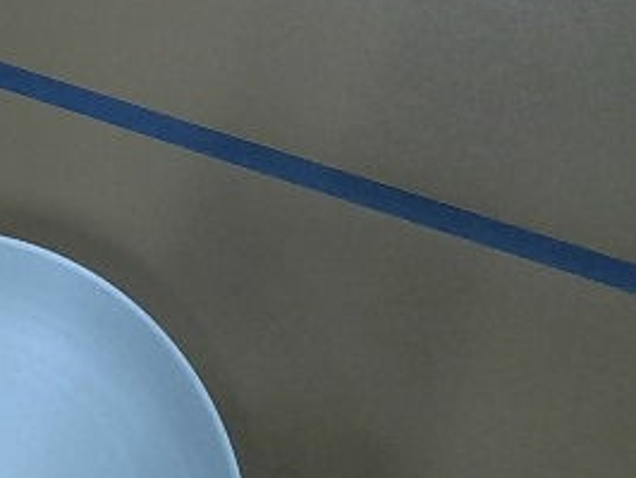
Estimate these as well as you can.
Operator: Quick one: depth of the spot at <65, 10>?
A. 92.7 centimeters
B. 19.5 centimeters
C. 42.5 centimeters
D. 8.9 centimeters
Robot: C
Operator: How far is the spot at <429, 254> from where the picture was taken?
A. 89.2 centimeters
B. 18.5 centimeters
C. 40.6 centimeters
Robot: C
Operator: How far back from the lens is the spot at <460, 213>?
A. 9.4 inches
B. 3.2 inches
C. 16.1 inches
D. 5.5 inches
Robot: C
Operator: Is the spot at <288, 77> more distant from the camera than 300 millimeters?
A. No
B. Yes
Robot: B
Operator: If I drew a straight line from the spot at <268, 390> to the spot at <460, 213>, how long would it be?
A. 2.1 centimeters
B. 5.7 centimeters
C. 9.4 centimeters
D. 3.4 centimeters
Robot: C
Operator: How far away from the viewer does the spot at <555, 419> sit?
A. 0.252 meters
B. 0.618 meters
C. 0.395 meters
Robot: C
